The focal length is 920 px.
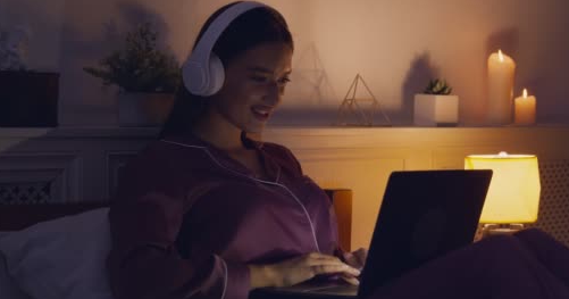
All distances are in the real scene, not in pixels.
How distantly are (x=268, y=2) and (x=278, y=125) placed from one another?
0.35 metres

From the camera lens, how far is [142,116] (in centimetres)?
215

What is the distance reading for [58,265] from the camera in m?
1.74

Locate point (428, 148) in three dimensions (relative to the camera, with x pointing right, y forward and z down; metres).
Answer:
(0.44, 2.83, 0.00)

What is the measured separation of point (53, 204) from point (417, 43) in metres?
1.39

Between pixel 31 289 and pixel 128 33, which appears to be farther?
pixel 128 33

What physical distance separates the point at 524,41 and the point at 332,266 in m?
1.69

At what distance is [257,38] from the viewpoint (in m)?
1.93

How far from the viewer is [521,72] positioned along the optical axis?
3.22m

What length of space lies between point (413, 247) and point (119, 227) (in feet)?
1.77

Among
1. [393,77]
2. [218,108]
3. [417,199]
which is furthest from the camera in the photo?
[393,77]

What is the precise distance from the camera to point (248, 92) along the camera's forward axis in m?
1.93

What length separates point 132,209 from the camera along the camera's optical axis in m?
1.70

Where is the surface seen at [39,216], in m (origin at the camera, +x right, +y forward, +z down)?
(-0.53, 1.98, 0.14)

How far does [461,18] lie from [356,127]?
65cm

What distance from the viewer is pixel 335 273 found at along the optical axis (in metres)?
1.87

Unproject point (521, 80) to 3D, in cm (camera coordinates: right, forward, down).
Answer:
(83, 322, -24)

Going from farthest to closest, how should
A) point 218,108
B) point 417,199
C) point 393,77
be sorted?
point 393,77 > point 218,108 > point 417,199

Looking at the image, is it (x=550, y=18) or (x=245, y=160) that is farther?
(x=550, y=18)

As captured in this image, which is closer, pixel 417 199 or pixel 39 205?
pixel 417 199

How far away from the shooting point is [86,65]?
2253 mm

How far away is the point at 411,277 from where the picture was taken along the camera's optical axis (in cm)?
153

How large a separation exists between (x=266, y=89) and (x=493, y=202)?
38.8 inches
